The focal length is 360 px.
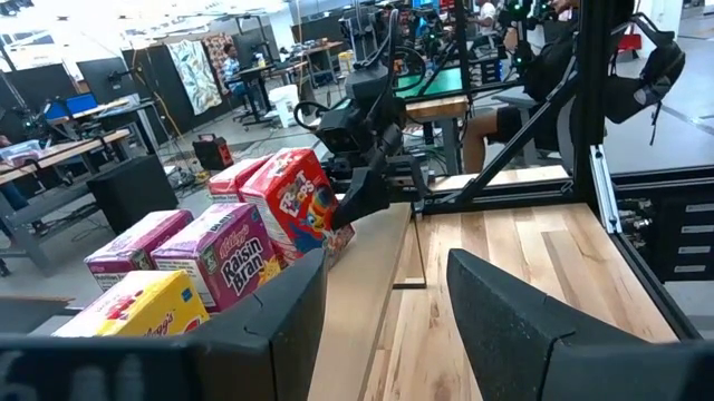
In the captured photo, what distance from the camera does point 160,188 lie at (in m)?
3.734

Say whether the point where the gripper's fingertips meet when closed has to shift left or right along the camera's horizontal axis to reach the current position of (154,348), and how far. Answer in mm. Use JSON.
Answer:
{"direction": "left", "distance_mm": 30}

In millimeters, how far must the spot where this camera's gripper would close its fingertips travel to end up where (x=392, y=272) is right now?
263

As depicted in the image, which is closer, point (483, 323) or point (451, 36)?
point (483, 323)

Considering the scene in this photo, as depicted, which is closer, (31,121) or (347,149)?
(347,149)

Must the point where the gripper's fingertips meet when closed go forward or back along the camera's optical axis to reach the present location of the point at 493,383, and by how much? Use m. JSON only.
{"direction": "back", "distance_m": 0.031}

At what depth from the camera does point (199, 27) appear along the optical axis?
198.85 inches

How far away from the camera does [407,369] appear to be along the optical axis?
43.0 centimetres

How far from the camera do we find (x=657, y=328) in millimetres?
403

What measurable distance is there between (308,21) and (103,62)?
107.61 inches

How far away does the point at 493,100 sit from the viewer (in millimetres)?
1717

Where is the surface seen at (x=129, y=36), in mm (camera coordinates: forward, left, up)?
(4634, 2973, 2175)

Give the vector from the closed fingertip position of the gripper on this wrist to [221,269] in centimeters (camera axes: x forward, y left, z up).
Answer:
(14.6, 10.8, -2.7)

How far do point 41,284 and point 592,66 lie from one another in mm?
3878

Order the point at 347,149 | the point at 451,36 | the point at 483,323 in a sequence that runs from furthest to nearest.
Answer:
1. the point at 451,36
2. the point at 347,149
3. the point at 483,323

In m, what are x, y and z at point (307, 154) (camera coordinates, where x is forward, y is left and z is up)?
(0.365, 0.052, 0.050)

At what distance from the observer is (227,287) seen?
25.8 cm

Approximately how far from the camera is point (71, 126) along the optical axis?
361.3 centimetres

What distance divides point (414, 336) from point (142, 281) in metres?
0.351

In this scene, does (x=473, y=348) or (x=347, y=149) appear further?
(x=347, y=149)

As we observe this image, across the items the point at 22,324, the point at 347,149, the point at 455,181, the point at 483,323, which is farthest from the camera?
the point at 22,324

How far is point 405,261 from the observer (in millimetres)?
624

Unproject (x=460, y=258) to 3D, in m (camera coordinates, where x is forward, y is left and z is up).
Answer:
(0.098, -0.027, -0.015)

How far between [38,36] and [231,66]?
7.091 ft

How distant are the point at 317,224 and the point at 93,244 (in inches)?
157.55

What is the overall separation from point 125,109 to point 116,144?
1.973ft

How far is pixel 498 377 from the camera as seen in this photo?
7.7cm
